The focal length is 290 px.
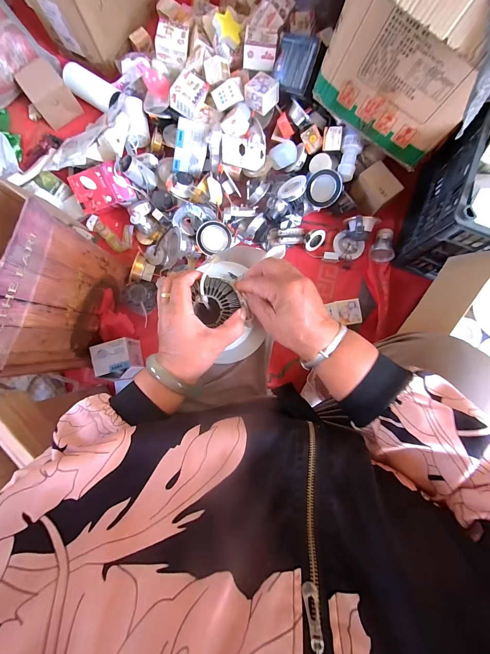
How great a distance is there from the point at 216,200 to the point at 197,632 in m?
0.811

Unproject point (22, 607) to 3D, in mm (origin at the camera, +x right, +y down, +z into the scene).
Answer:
(-108, 136, 139)

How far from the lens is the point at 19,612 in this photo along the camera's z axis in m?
0.138

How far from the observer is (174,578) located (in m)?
0.154

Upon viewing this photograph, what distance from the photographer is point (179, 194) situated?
80.9 centimetres

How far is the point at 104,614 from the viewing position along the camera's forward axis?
0.455 feet

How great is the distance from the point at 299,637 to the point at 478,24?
2.514ft

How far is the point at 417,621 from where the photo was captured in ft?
0.484

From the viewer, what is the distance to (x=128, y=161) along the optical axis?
31.14 inches

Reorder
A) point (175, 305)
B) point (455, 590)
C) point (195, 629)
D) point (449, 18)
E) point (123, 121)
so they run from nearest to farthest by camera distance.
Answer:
point (195, 629), point (455, 590), point (175, 305), point (449, 18), point (123, 121)

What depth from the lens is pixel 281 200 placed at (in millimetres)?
790

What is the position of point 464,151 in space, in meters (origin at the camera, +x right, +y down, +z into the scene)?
(0.518, -0.414, 0.678)

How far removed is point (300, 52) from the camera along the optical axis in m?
0.727

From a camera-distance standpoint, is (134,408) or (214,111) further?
(214,111)

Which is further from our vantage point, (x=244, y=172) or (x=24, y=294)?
(x=244, y=172)

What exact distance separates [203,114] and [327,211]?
0.443 metres

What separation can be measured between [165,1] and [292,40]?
0.459m

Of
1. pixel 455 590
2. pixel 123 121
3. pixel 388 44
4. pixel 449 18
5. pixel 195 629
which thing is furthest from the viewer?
pixel 123 121

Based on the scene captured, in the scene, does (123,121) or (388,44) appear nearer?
(388,44)

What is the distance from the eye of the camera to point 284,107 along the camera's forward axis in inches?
32.60

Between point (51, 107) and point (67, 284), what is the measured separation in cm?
67.9

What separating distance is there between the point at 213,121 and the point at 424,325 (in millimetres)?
765

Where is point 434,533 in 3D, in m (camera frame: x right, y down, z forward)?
(0.135, 0.147, 0.205)
